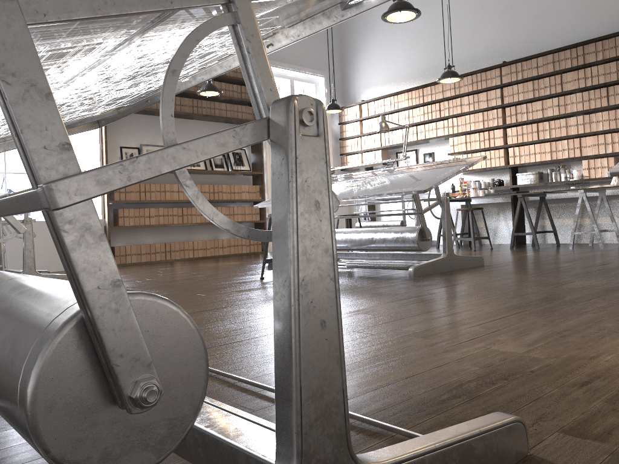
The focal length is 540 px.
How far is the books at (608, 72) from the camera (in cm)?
625.7
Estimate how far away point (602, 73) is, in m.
6.27
